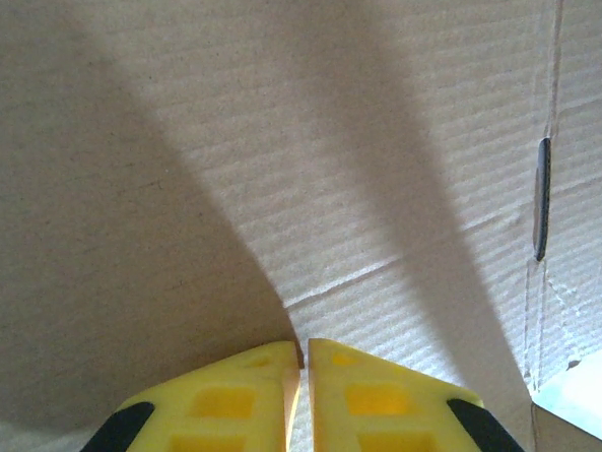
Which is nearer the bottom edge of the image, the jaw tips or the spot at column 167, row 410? the spot at column 167, row 410
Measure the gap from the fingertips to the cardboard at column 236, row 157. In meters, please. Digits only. 0.050
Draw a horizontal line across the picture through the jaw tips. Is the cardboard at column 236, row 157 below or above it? above
